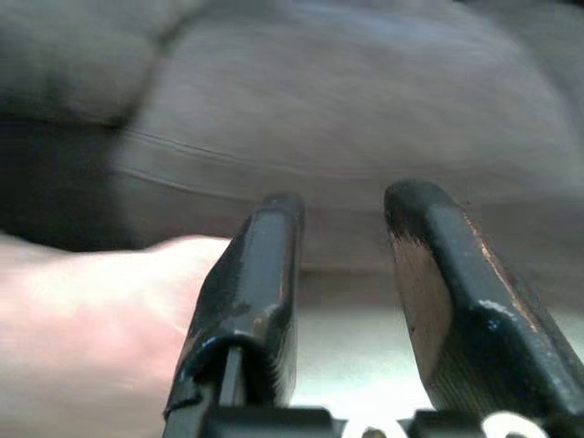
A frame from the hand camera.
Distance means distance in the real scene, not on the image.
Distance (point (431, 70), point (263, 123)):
0.197 metres.
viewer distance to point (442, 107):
0.376 metres.
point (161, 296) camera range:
0.354 metres.
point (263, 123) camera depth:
0.355 metres.
